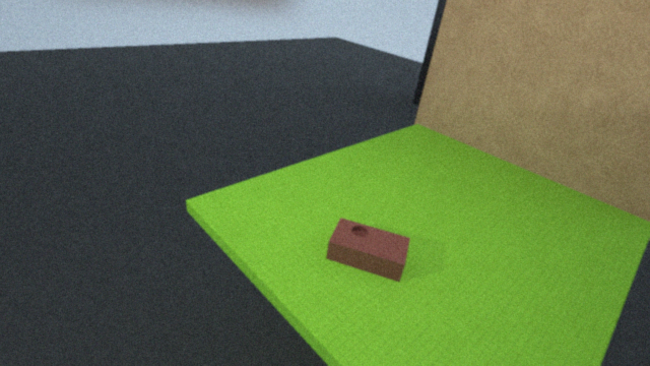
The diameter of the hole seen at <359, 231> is 2.9 cm.
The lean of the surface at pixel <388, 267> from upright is 0 degrees.
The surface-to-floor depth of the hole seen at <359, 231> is 1.1 cm.
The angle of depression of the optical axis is 31 degrees.
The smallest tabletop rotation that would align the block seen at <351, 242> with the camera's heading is 76 degrees.
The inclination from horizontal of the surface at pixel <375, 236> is 0 degrees.
